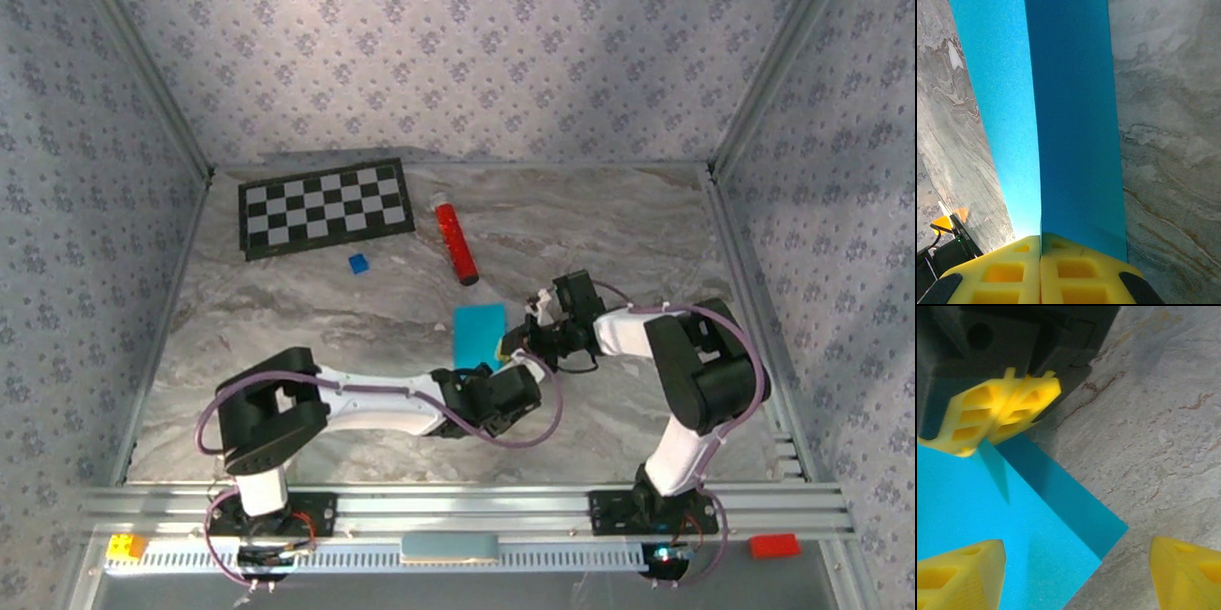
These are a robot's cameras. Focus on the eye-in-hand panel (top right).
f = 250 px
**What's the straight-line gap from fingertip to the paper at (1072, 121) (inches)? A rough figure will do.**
The gap is 2 in.

